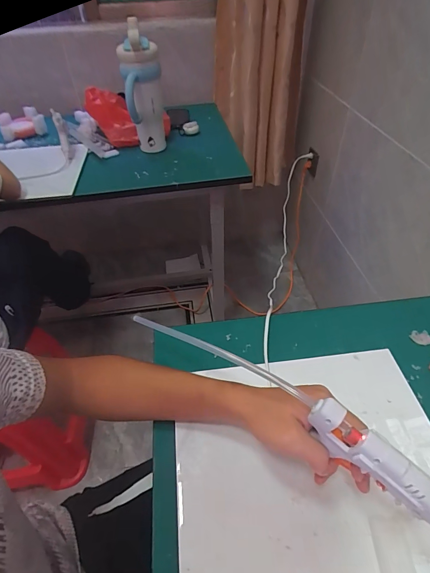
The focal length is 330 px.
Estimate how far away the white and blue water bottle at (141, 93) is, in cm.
82.4
